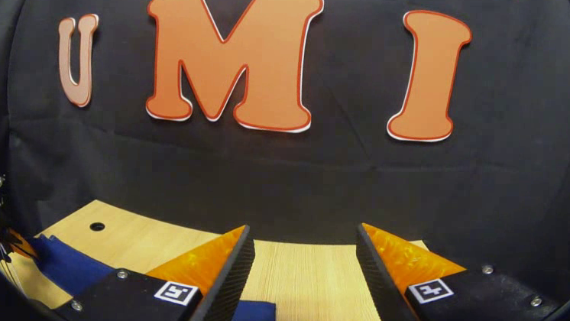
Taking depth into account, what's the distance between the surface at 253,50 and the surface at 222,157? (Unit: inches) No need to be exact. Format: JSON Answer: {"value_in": 11}
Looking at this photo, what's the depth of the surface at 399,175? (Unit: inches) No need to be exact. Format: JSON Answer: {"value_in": 22}
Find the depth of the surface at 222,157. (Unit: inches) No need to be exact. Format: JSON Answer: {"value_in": 23}
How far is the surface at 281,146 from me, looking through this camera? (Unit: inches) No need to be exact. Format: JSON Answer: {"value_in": 22}
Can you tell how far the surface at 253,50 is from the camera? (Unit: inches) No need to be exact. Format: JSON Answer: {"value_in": 17}
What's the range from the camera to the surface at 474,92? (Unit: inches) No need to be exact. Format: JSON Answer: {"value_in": 17}
